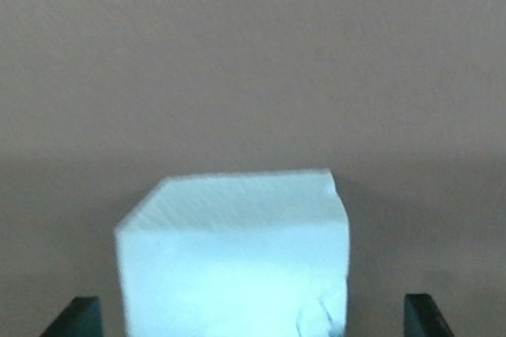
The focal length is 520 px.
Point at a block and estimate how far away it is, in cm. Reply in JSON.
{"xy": [234, 260], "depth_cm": 13.4}
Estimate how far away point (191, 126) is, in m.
0.19
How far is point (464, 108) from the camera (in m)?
0.19
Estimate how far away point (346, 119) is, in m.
0.19
